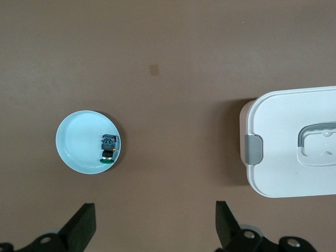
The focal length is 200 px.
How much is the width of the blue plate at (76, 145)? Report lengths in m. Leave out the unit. 0.18
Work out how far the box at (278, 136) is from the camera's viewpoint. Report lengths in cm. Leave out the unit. 43
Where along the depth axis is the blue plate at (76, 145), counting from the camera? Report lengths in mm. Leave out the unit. 586
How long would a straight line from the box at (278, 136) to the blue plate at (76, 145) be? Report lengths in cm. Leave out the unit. 53
